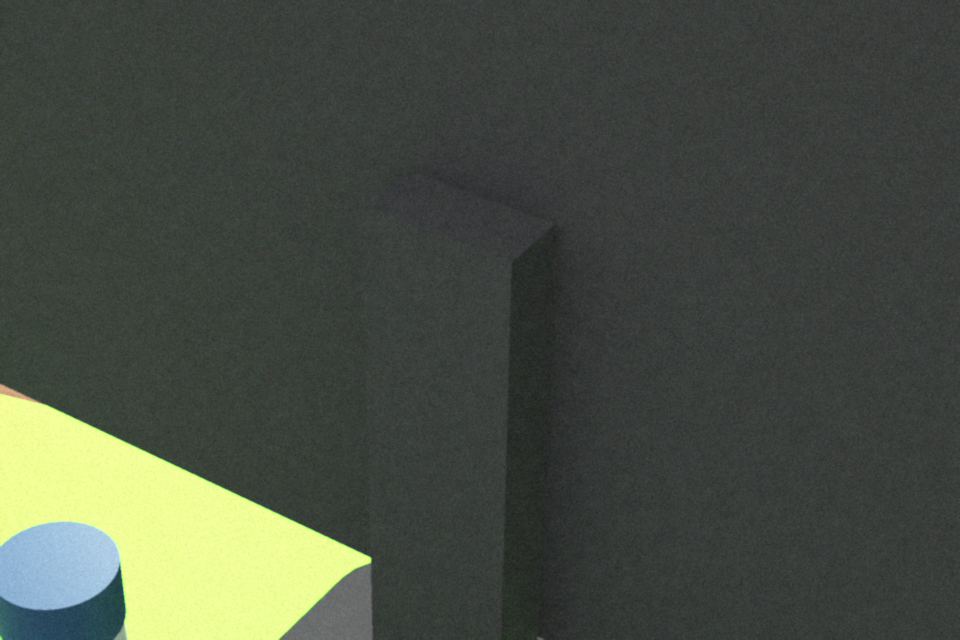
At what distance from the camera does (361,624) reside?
871 mm

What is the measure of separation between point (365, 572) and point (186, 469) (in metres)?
0.121

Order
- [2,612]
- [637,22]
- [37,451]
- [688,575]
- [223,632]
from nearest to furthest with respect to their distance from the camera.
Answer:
1. [2,612]
2. [637,22]
3. [688,575]
4. [223,632]
5. [37,451]

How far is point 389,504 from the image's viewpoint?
706 millimetres

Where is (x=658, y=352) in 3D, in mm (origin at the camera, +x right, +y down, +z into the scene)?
(55, 10, 637)

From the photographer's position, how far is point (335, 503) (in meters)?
0.767

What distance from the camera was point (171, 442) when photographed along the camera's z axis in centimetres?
80.6

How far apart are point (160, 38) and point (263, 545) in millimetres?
304

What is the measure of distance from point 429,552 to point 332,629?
0.175 meters

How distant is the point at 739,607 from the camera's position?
674 millimetres

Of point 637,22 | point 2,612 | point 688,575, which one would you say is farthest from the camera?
point 688,575

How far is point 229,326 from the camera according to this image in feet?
2.458

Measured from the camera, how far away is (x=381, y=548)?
72.0 centimetres

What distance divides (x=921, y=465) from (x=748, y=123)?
11.5 centimetres

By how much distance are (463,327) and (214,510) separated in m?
0.335

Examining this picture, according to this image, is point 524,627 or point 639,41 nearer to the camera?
point 639,41

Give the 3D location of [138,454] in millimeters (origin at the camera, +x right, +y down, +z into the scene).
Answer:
(-162, 64, 974)

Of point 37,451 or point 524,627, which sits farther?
point 37,451

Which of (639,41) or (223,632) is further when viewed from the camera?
(223,632)

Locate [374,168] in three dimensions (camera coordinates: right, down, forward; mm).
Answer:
(-34, -49, 666)

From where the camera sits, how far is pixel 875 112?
0.549 metres

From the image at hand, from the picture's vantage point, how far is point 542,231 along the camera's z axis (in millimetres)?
629

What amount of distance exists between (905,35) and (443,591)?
0.275 metres
